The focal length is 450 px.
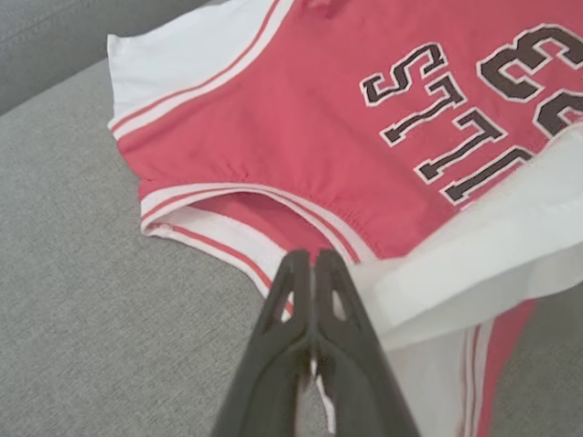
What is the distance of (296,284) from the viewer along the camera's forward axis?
0.301 ft

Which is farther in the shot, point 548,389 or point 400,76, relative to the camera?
point 400,76

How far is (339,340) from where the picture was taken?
7.7 centimetres

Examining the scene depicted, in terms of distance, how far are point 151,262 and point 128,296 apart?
0.020 meters

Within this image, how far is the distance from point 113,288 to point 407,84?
0.672ft

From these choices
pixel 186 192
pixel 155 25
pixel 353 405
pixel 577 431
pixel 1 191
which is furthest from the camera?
pixel 155 25

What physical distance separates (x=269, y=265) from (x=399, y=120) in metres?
0.116

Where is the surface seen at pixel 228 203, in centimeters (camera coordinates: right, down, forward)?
(-3.3, -0.8, 24.1)

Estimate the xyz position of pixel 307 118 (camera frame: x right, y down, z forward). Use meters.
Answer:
(0.010, -0.059, 0.265)

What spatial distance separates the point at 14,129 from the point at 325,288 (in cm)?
29.6

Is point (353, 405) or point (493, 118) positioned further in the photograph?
point (493, 118)

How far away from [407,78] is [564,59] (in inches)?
3.96

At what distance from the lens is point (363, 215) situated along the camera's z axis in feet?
0.751

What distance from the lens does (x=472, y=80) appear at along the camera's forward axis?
269mm

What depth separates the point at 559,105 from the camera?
0.838ft

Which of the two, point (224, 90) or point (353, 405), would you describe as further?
point (224, 90)

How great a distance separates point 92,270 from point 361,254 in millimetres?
138

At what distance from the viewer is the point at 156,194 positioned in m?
0.244

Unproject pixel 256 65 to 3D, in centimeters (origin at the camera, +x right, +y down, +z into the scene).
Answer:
(-2.2, -10.0, 29.3)

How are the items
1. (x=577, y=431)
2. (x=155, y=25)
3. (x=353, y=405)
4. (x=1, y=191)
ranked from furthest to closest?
(x=155, y=25) > (x=1, y=191) > (x=577, y=431) > (x=353, y=405)

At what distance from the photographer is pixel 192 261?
0.756ft

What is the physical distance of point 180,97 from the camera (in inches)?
11.16

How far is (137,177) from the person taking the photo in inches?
10.26
